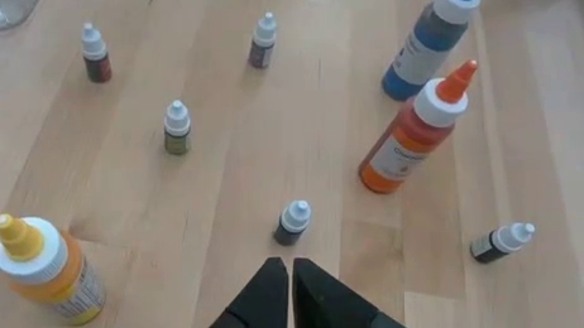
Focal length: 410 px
(1) With image x growing to the right, if the target is the small white-capped bottle seen at (176,120) and the gripper is at the tiny dark food coloring bottle seen at (504,240), is the error (target x minus gripper x) negative or positive?
Solution: Negative.
(2) Taking the gripper as zero, is the small white-capped bottle seen at (176,120)'s sideways error toward the camera's right or left?
Solution: Left.
(3) Turn the image a quarter turn anticlockwise: which of the small white-capped bottle seen at (176,120) or the tiny dark food coloring bottle seen at (504,240) is then nearer the left-hand edge?
Solution: The small white-capped bottle.
(4) Treated as a south-up map, would the small white-capped bottle seen at (176,120) lie to the north of the tiny dark food coloring bottle seen at (504,240)?
Solution: No.
